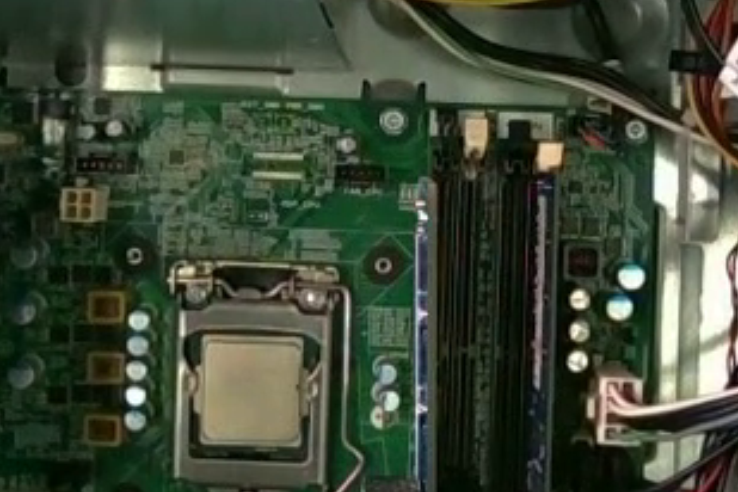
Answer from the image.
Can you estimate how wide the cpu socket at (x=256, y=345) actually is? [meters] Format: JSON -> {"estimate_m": 0.045}
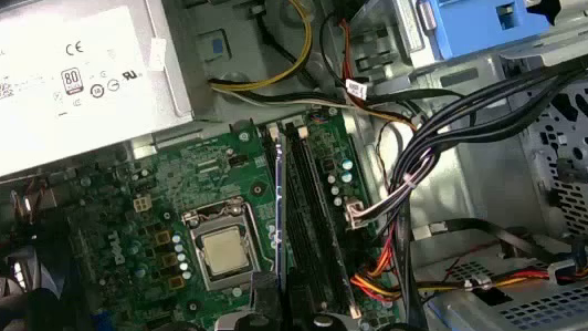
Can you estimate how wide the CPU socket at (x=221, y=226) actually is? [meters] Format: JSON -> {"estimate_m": 0.049}
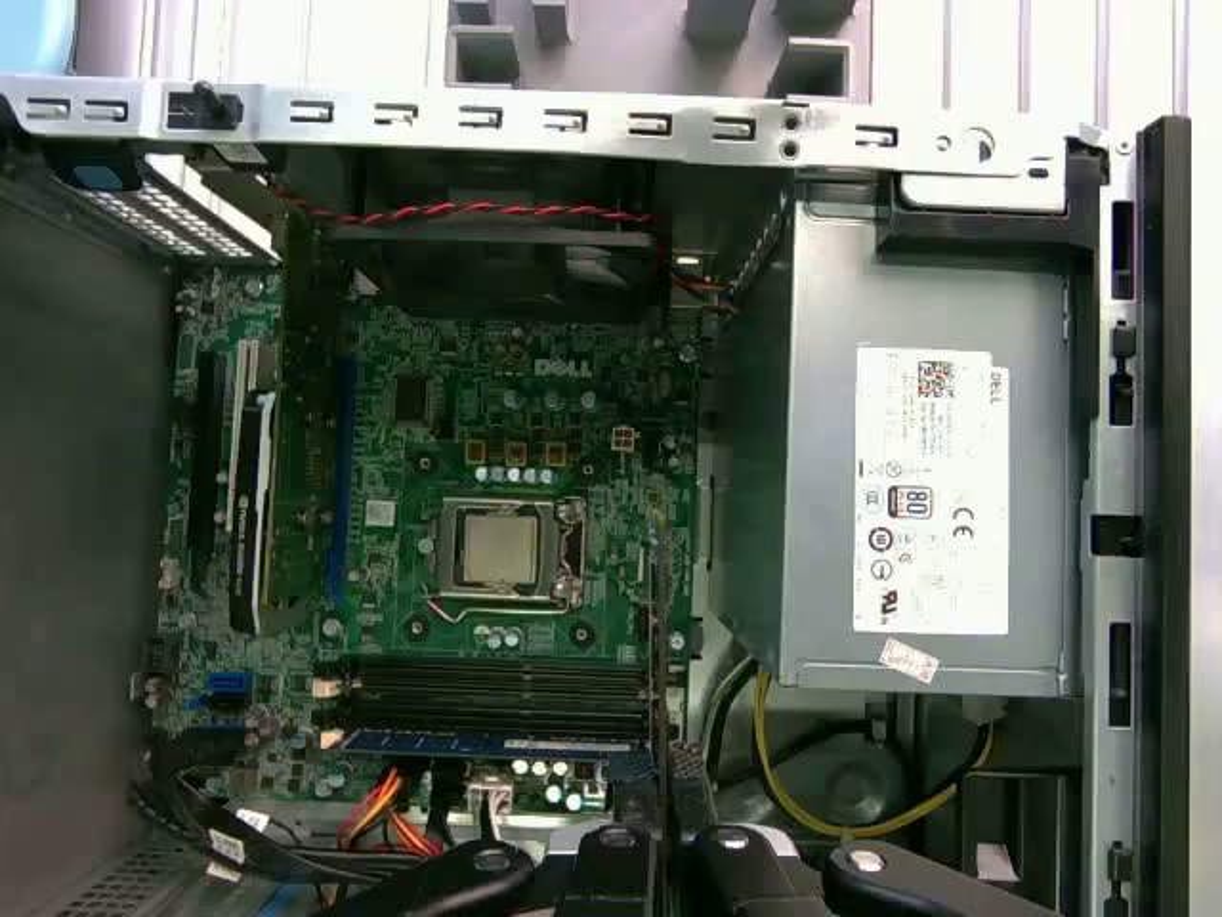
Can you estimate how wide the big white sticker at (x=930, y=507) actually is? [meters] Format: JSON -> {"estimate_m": 0.042}
